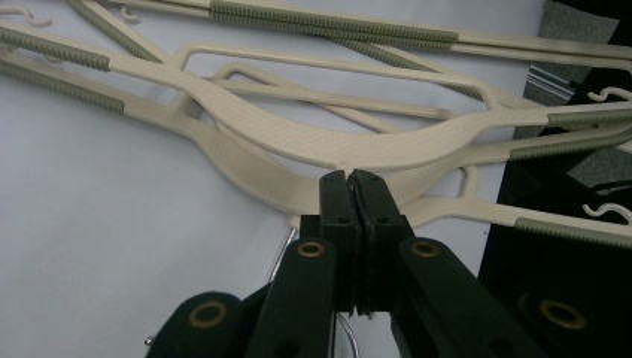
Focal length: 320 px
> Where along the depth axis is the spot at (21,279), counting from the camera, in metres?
0.129 metres
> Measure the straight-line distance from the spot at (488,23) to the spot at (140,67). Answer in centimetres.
22.6 centimetres
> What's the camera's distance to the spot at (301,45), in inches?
7.8 inches
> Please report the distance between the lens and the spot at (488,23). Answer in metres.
0.228 metres
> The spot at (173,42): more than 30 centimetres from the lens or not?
No
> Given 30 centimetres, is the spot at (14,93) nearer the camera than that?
Yes
